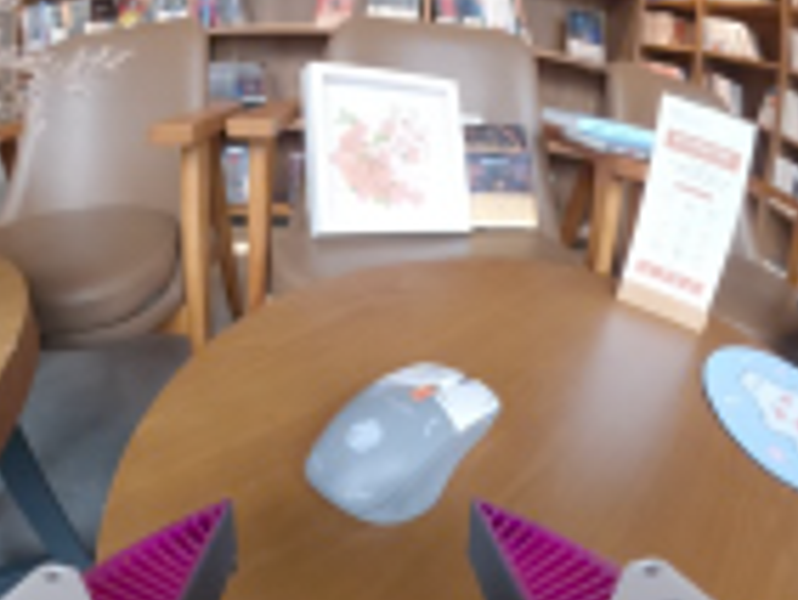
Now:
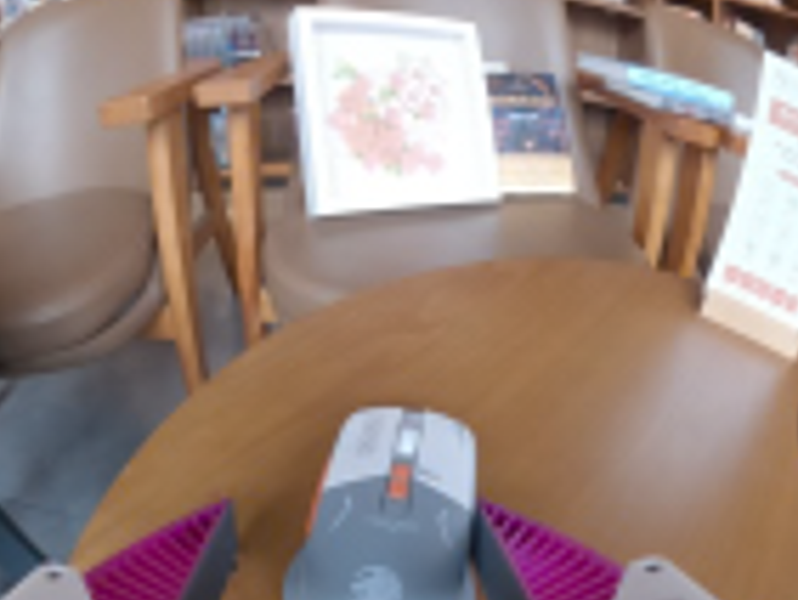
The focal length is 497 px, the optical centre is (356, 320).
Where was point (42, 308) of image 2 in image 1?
[81, 291]
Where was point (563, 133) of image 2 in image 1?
[528, 176]
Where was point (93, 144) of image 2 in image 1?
[121, 165]
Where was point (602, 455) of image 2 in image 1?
[525, 367]
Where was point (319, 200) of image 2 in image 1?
[320, 221]
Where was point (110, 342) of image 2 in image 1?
[136, 328]
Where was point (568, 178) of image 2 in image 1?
[530, 214]
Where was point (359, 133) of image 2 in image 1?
[355, 169]
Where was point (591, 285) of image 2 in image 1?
[529, 276]
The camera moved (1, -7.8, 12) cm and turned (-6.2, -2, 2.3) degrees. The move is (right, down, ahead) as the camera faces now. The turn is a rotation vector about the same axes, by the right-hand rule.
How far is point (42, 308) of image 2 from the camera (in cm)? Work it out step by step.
In image 1: (81, 291)
Lens distortion: too large to triangulate
Depth ≈ 49.2 cm
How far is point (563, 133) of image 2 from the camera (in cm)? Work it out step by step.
In image 1: (528, 176)
Lens distortion: too large to triangulate
Depth ≈ 72.7 cm
